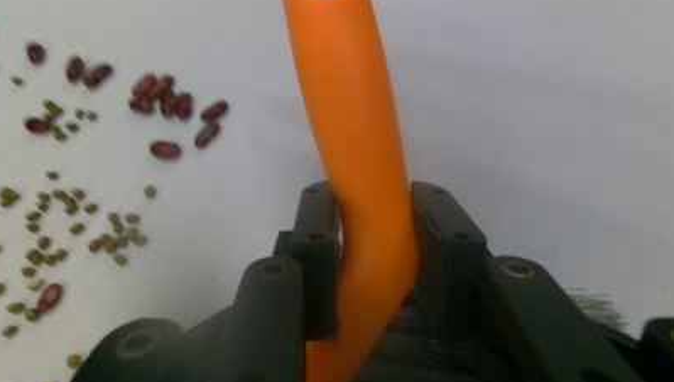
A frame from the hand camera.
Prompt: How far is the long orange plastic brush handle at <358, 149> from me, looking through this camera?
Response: It's 0.079 m away.

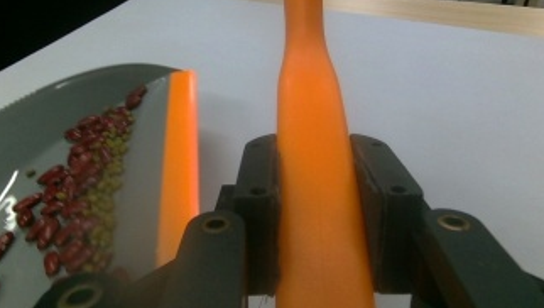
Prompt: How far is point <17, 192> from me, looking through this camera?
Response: It's 0.226 m away.

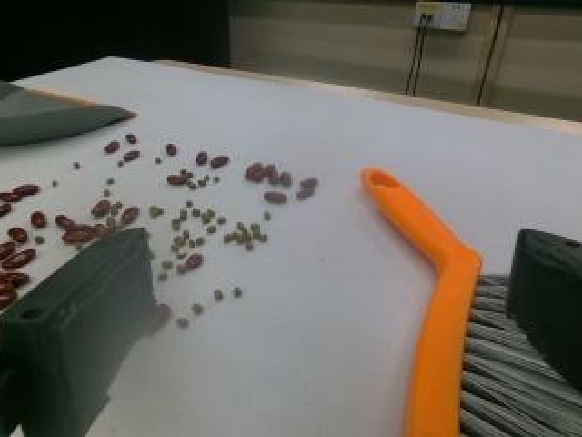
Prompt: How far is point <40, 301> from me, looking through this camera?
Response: It's 0.065 m away.

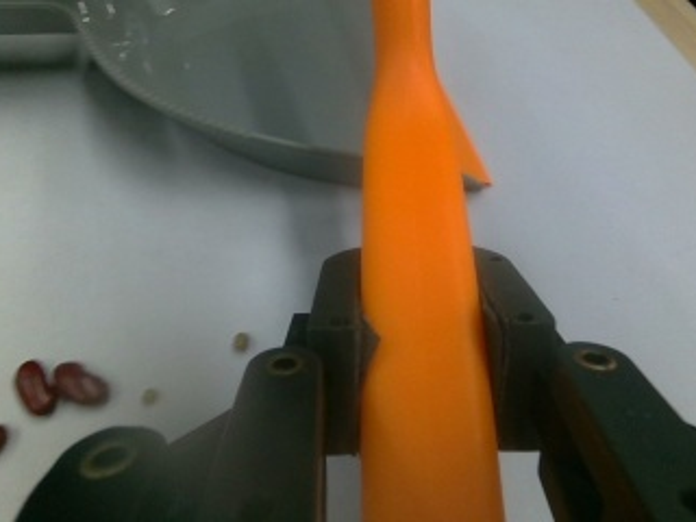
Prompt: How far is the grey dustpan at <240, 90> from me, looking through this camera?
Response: It's 0.208 m away.

